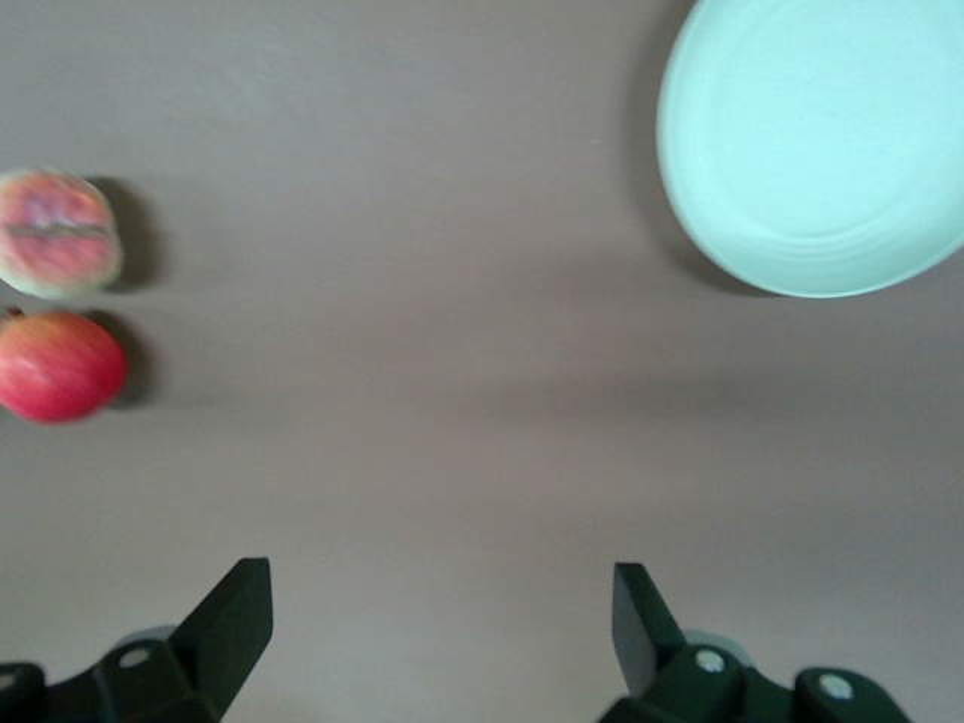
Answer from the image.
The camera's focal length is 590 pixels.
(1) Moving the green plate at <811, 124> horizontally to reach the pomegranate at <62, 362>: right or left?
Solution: left
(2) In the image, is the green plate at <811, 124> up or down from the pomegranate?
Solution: up
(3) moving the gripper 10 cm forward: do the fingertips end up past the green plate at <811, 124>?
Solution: no
